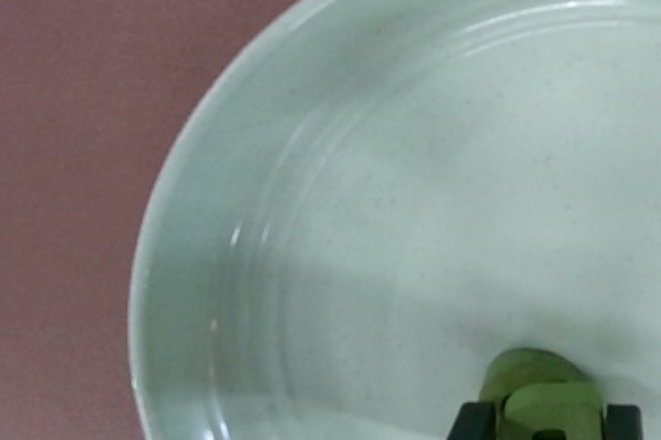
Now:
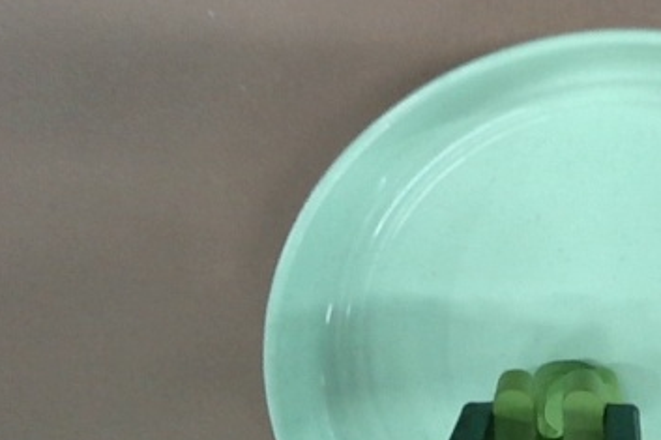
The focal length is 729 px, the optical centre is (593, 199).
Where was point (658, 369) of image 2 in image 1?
[655, 378]
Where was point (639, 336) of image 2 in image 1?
[639, 332]
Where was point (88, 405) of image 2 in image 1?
out of view
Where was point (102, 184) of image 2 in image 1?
out of view
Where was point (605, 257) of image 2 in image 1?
[614, 223]
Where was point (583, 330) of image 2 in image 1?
[567, 314]
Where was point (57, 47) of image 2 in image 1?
out of view
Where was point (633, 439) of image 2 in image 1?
on the gripper
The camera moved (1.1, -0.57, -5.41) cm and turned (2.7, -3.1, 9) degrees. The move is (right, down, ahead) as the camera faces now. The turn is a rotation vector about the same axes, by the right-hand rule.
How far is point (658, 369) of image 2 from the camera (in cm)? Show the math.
Same point in image 1: (655, 378)
Lens distortion: small
With the camera's turn undone = (655, 378) rotated by (-2.7, 3.1, -9) degrees = (726, 401)
Shift in x = 726 - 658 = 68 px
Pixels from centre = 726 - 593 = 133 px
Depth = (focal length * move right - pixels from centre * move ahead) / shift = (729 * 1.1 - 133 * (-5.41)) / 68 = (801.9 - (-719.53)) / 68 = 1521.43 / 68 = 22.4 cm
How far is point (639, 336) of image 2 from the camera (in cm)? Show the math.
Same point in image 1: (639, 332)
Lens distortion: small
With the camera's turn undone = (639, 332) rotated by (-2.7, 3.1, -9) degrees = (703, 356)
Shift in x = 703 - 639 = 64 px
Pixels from centre = 703 - 593 = 110 px
Depth = (focal length * move right - pixels from centre * move ahead) / shift = (729 * 1.1 - 110 * (-5.41)) / 64 = (801.9 - (-595.1)) / 64 = 1397 / 64 = 21.8 cm
